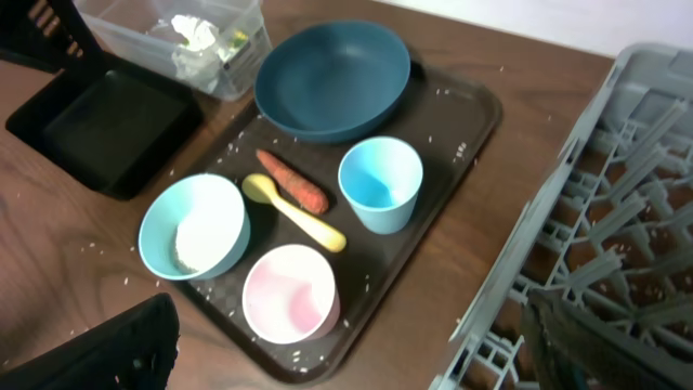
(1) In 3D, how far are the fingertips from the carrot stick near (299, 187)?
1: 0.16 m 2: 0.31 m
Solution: 2
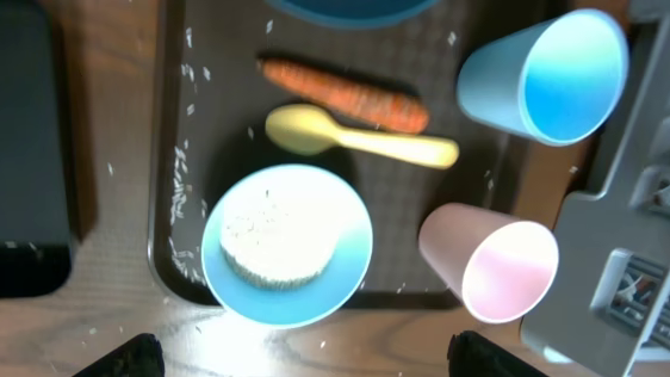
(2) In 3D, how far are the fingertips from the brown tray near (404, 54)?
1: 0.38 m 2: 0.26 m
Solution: 2
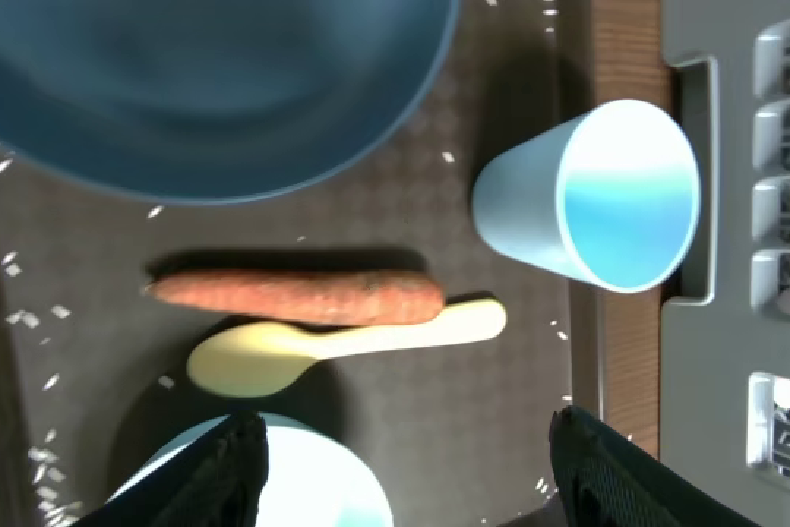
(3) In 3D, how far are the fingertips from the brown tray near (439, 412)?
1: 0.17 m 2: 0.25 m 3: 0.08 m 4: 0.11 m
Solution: 1
